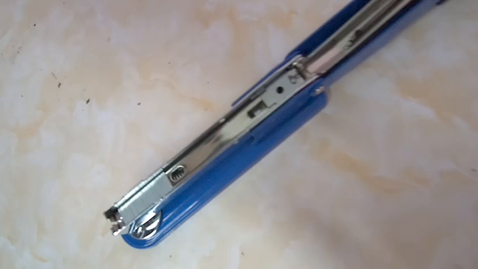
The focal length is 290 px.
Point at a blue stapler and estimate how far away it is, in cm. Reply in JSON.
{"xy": [286, 98], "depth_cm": 15.4}
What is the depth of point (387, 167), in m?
0.16
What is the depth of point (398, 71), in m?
0.16
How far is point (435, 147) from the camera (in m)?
0.15
